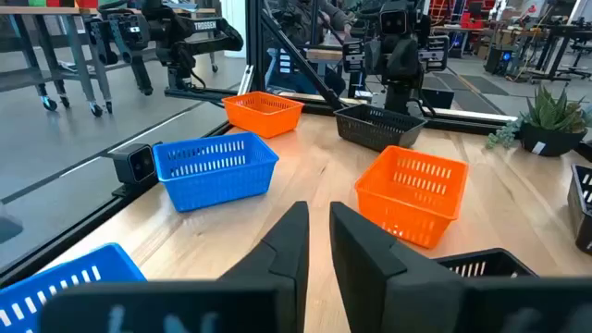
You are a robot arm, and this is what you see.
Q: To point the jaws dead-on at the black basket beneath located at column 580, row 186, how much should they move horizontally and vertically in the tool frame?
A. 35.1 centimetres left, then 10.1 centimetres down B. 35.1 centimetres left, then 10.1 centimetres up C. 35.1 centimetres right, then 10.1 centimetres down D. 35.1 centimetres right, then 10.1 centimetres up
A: C. 35.1 centimetres right, then 10.1 centimetres down
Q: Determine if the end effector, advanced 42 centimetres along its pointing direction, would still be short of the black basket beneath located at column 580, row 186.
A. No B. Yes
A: A. No
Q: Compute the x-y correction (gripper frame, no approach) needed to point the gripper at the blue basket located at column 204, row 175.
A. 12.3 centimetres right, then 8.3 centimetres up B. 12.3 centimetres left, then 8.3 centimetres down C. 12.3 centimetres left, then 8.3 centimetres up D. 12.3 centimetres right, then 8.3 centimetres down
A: B. 12.3 centimetres left, then 8.3 centimetres down
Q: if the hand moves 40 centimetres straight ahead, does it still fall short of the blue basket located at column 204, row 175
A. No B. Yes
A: A. No
